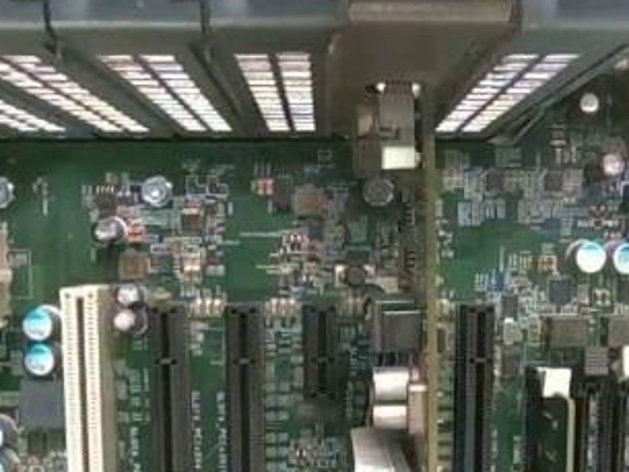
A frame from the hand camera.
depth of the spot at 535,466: 0.212 m
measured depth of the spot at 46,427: 0.217 m
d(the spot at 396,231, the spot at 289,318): 0.037 m
